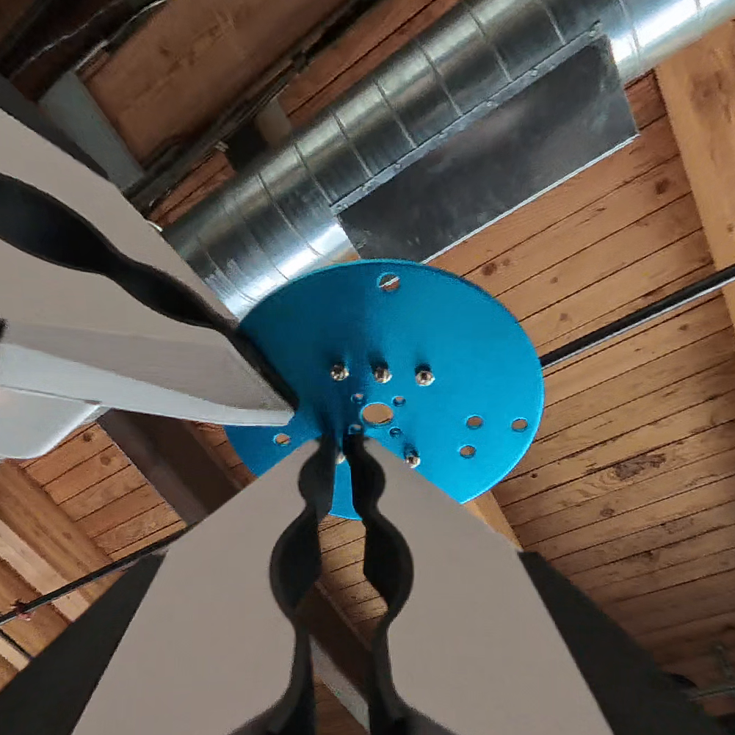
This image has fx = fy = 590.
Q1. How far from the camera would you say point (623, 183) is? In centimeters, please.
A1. about 218.6 centimeters

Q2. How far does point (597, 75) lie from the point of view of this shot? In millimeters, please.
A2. about 1461 millimeters

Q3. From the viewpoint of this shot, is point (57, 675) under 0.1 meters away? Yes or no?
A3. yes

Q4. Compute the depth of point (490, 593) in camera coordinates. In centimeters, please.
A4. about 8.3 centimeters

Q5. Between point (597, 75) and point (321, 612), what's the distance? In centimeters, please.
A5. about 249.2 centimeters

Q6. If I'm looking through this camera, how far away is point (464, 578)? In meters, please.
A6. about 0.086 meters

